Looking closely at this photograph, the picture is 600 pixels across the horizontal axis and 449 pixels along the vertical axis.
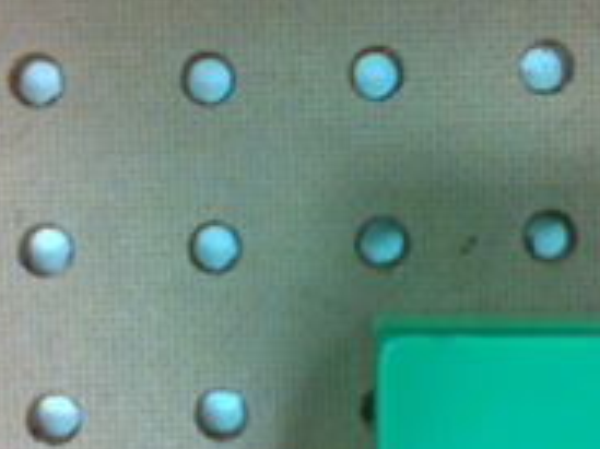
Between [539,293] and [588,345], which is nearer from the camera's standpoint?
[588,345]

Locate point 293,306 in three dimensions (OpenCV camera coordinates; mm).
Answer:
(-1, 12, 152)

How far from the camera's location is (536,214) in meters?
0.151

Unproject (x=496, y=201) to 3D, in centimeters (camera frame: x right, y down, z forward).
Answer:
(3.0, -0.3, 15.0)

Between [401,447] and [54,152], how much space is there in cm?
6.9

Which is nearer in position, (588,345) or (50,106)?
(588,345)

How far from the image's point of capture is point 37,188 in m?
0.153

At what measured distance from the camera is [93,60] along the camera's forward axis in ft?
0.500

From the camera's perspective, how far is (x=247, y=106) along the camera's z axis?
0.497 feet

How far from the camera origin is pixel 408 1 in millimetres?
150

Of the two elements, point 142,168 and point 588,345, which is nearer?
point 588,345

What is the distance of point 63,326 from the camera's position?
0.153 meters

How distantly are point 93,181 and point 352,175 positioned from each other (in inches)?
1.52

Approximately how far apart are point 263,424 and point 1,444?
39 mm

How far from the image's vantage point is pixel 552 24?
0.491 feet

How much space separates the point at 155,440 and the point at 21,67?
0.195ft

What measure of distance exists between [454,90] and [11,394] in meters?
0.081

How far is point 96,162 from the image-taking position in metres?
0.153

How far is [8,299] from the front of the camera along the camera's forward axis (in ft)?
0.503

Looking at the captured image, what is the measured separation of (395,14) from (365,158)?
0.86 inches

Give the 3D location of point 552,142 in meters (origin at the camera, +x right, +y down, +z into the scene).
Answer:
(0.038, -0.012, 0.150)
